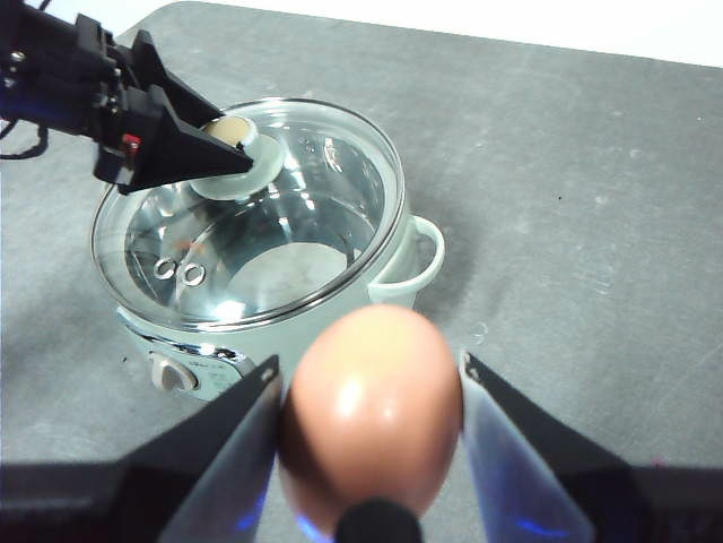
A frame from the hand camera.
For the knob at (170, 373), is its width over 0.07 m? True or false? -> False.
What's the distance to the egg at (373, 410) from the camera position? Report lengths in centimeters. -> 10.2
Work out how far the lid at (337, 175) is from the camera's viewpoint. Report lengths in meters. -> 0.469
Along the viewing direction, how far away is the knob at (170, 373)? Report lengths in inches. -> 14.0
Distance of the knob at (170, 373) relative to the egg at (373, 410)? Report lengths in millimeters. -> 294
